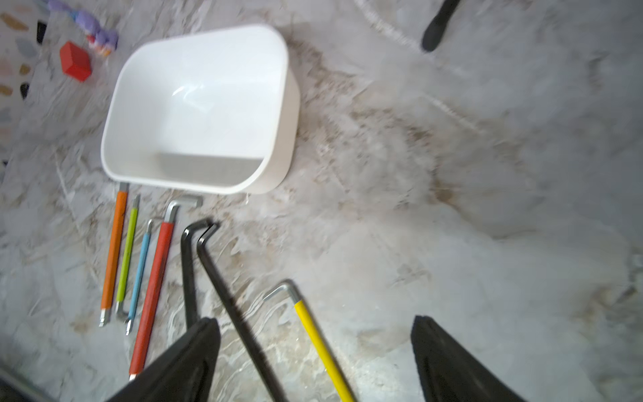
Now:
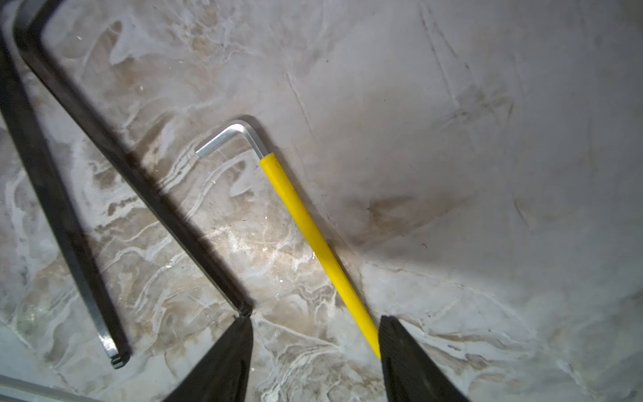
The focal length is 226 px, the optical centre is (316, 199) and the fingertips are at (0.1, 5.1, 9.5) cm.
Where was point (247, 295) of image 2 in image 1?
[285, 396]
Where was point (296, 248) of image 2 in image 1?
[314, 361]
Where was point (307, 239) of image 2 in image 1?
[321, 358]
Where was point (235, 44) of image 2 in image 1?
[285, 245]
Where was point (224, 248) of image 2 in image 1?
[273, 359]
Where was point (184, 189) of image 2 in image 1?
[255, 319]
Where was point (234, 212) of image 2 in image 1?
[279, 334]
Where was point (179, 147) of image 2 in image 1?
[255, 295]
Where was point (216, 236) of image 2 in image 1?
[269, 350]
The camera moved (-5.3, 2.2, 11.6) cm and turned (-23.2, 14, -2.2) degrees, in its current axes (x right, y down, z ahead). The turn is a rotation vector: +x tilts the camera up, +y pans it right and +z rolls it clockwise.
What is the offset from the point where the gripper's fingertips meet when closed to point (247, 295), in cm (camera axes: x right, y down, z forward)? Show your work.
Match in image 1: (285, 396)
Lens distortion: small, but non-square pixels can throw off triangulation
Depth ≈ 15.2 cm
Right of the camera ≈ -4.6 cm
Down from the camera ≈ 6.0 cm
From the fingertips = (right, down, depth) − fingertips = (-4.6, 6.0, 15.2) − (0.1, 5.1, 9.5) = (-4.7, 0.9, 5.7) cm
Between the fingers? no
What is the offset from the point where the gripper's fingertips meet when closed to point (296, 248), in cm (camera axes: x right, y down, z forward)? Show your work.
Match in image 1: (314, 361)
Lens distortion: small
Corrected for the turn = (314, 361) rotated by (23.2, -14, 2.2) degrees = (258, 250)
Disparity in x = 258 − 296 = -38 px
Pixels from centre = 258 − 316 = -58 px
Depth = (focal length × move right − pixels from centre × move ahead) / disparity = (226 × (-5.3) − (-58) × 11.6) / (-38) = (-1197.8 − (-672.8)) / (-38) = -525 / (-38) = 13.8 cm
Right of the camera ≈ -1.3 cm
Down from the camera ≈ 2.8 cm
From the fingertips = (right, down, depth) − fingertips = (-1.3, 2.8, 13.8) − (0.1, 5.1, 9.5) = (-1.4, -2.3, 4.3) cm
Between the fingers? no
